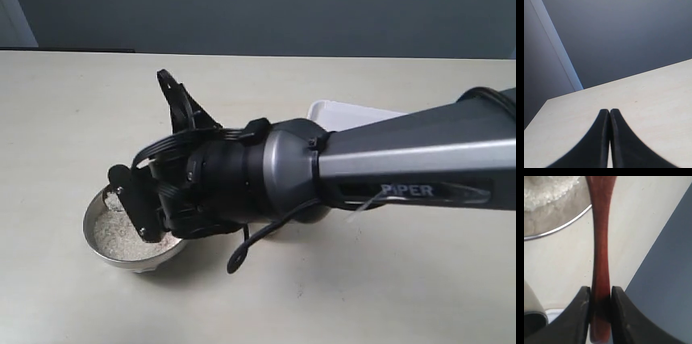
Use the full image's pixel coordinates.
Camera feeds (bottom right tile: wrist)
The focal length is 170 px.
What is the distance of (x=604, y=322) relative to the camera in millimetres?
109

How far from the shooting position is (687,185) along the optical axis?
1.463 feet

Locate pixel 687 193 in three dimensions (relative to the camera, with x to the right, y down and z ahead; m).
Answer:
(0.213, -0.177, 0.466)

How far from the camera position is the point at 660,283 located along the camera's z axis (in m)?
0.532

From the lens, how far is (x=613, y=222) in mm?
282

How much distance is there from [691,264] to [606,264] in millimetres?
448

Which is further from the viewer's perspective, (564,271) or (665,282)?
(665,282)

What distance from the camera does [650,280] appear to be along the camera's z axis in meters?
0.544

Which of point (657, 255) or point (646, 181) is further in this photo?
point (657, 255)

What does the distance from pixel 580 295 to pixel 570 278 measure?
0.183 m

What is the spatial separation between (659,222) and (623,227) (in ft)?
0.575

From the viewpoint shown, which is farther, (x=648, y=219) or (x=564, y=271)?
(x=648, y=219)

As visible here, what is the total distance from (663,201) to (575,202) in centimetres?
30.9

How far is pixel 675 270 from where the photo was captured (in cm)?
50.6

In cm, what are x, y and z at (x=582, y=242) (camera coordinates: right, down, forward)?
(-3.8, -2.5, 24.8)

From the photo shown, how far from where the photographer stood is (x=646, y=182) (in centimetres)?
28.8

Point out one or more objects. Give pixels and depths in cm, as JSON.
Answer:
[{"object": "slim reddish-brown wooden spoon", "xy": [599, 239], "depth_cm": 9.7}]

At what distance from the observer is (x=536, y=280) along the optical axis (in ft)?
0.728
